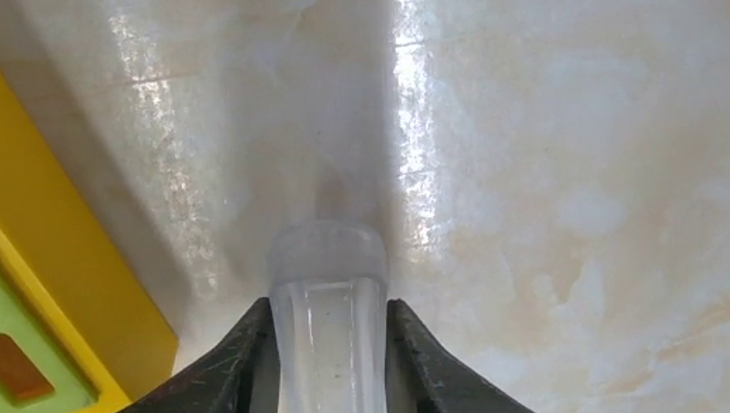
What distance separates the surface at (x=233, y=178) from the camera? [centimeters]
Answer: 13.9 centimeters
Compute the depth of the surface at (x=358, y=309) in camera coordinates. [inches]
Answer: 5.8 inches
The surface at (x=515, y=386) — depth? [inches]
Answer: 7.0 inches
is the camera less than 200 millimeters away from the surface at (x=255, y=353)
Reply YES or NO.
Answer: YES
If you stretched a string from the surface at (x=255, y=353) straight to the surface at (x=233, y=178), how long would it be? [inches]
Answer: 1.9 inches
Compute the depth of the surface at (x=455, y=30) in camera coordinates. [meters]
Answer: 0.130 meters
